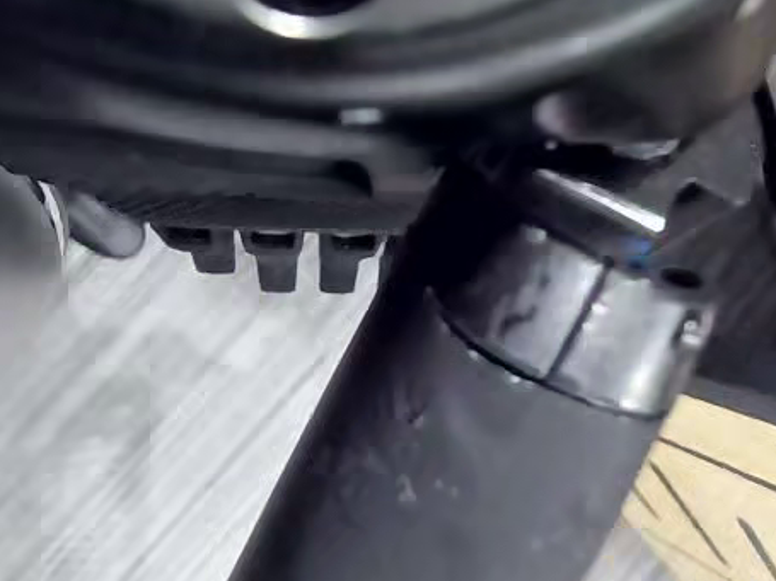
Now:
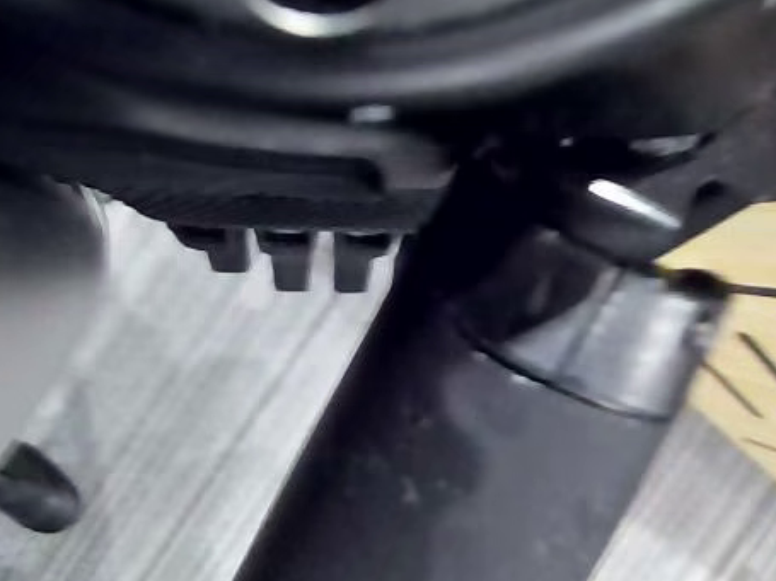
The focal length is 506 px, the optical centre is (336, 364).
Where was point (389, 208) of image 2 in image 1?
on the gripper
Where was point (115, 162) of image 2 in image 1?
on the gripper
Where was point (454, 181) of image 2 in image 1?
on the gripper
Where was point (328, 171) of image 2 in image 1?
on the gripper
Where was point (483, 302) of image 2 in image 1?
on the gripper
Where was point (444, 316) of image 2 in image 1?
on the gripper
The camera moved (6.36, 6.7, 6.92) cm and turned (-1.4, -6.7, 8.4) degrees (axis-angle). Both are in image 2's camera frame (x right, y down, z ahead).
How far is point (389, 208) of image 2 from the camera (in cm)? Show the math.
In image 1: it moves with the camera, so can't triangulate
Estimated depth ≈ 6.5 cm
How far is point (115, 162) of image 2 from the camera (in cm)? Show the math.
In image 1: it moves with the camera, so can't triangulate
Estimated depth ≈ 5.2 cm
